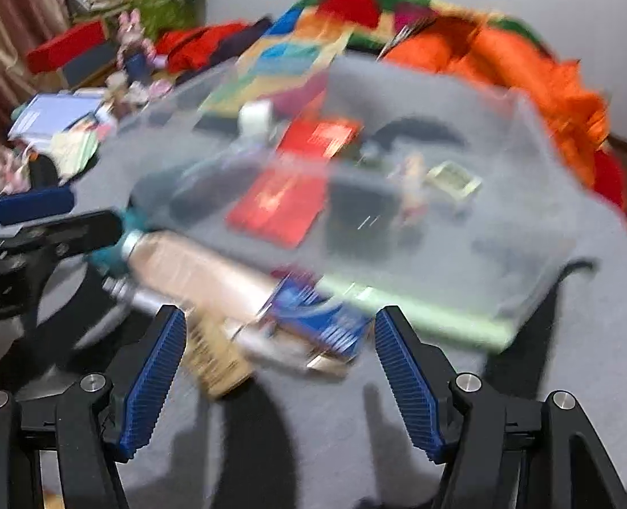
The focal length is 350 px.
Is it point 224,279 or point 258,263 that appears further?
point 258,263

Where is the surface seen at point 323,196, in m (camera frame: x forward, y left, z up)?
(0.156, -0.005, 0.026)

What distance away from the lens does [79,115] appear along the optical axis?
705 mm

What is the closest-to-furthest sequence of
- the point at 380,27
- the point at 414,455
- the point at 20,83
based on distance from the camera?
the point at 414,455 → the point at 380,27 → the point at 20,83

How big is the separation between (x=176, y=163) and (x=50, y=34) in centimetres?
195.4

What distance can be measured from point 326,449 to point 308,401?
25 millimetres

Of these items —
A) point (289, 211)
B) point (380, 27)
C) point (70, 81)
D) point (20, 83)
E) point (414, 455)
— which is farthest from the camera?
point (20, 83)

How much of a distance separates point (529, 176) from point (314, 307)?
0.15 m

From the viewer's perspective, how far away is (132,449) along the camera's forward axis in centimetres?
6.2

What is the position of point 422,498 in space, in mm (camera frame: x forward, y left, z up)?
(117, -48, -103)

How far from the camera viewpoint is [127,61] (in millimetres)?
929

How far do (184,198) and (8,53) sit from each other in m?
1.87

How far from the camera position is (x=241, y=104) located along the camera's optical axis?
308 mm

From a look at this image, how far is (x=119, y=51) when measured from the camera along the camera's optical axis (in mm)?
940

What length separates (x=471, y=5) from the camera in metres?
1.22

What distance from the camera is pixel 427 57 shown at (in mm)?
442

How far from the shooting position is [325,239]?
0.578 feet

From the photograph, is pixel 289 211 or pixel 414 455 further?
pixel 289 211

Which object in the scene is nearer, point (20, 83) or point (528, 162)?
point (528, 162)

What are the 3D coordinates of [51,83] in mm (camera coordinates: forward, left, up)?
(842, 882, 570)

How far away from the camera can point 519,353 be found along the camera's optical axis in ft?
0.54

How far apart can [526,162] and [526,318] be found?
10.2 cm

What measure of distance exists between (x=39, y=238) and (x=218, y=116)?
8.43 inches
